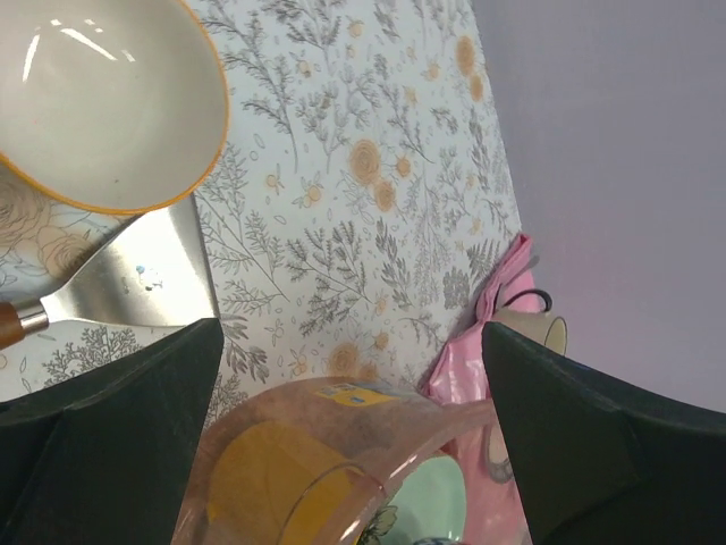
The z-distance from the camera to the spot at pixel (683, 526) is 63 millimetres.
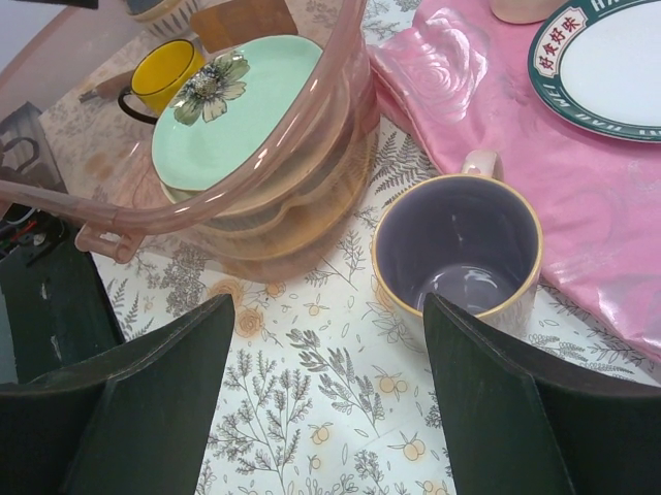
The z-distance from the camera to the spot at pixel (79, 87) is 717 millimetres.
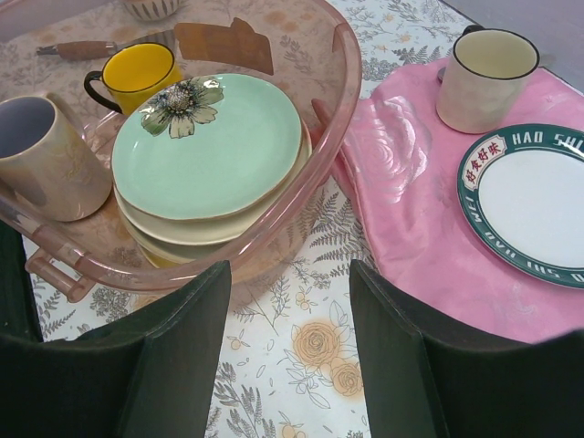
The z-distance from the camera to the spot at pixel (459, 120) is 429 millimetres.
